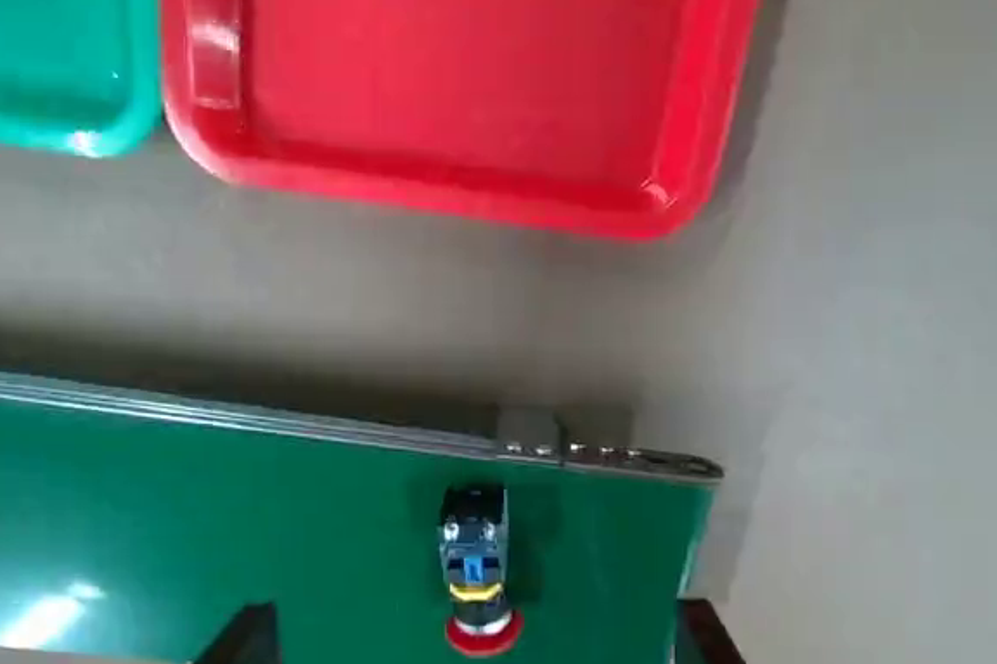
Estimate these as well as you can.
fingertip offset to the red tray located at (x=549, y=90): right by 23 mm, up by 173 mm, forward by 199 mm
